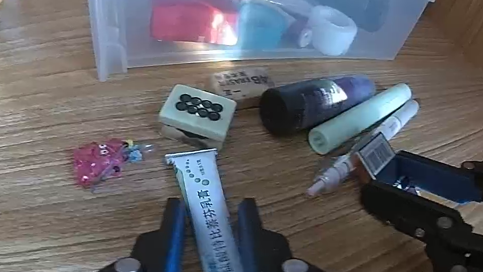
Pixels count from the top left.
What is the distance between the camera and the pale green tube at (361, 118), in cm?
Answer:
approximately 16.6 cm
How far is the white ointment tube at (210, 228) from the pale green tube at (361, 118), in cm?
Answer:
approximately 11.0 cm
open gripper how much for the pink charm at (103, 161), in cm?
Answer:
approximately 1.7 cm
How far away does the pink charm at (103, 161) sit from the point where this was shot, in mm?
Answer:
approximately 130 mm
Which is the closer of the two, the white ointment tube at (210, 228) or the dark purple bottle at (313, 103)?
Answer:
the white ointment tube
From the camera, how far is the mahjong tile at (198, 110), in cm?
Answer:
approximately 14.7 cm
